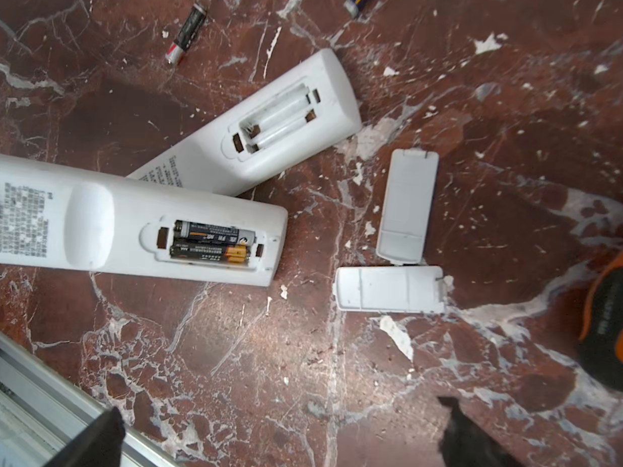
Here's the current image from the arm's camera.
Input: Would you say my fingertips are to the right of the battery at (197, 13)?
Output: yes
Input: Picture the gripper moving 31 centimeters forward the way it points: would its fingertips end up past the battery?
Output: yes
